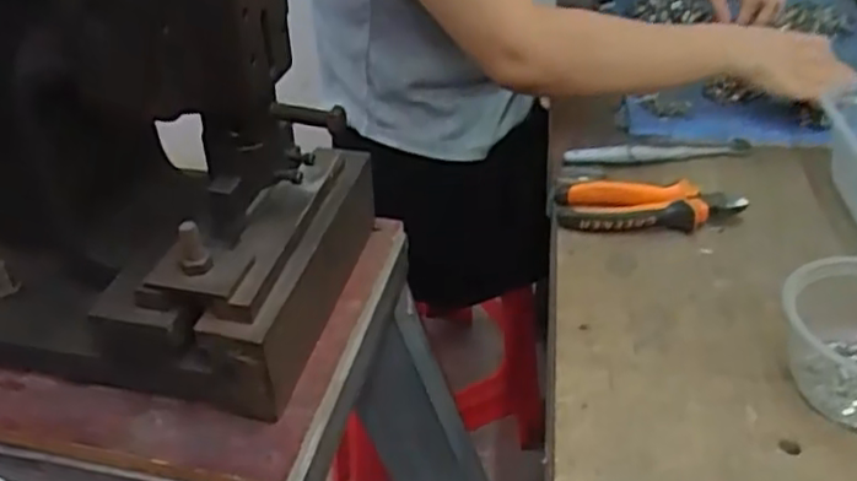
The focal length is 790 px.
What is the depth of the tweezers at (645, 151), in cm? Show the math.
Edges: (562, 158), (750, 149)
Real size parallel to the image plane ≈ 17.3 cm
Size in pixels = √((750 - 562)² + (158 - 149)²) = 188 px
Depth = focal length · real size / size in pixels = 790 · 17.3 / 188 = 72.7 cm
